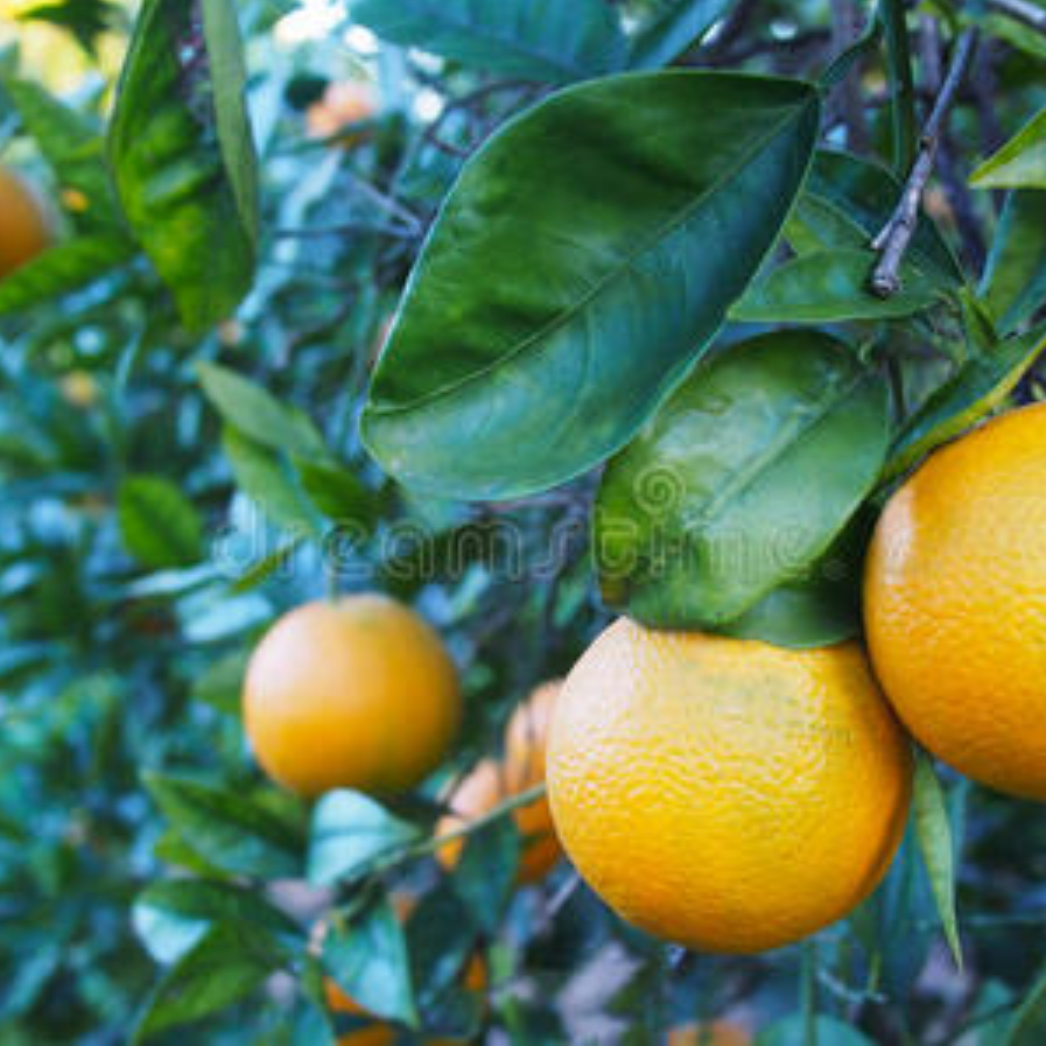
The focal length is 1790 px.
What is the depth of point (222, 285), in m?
0.465
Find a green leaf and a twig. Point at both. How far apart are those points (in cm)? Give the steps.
Green leaf: at (582, 274), depth ≈ 33.6 cm
Twig: at (918, 176), depth ≈ 32.2 cm
Difference across the image ≈ 6.2 cm
Depth difference = 33.6 - 32.2 = 1.4 cm
Distance = √(difference across the image² + depth difference²) = √(6.2² + 1.4²) = 6.4 cm
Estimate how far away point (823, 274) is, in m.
0.318
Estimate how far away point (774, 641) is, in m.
0.335
